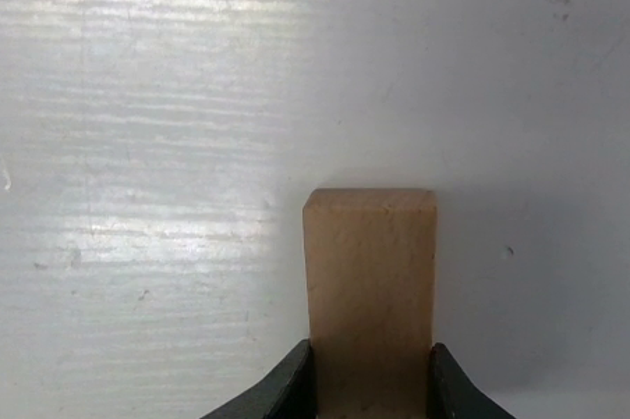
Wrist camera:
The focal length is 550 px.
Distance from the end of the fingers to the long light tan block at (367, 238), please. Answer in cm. The Euclidean distance from the gripper fingertips to the long light tan block at (367, 238) is 3.9 centimeters.
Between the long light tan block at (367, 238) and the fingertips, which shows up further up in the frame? The long light tan block at (367, 238) is further up in the frame.
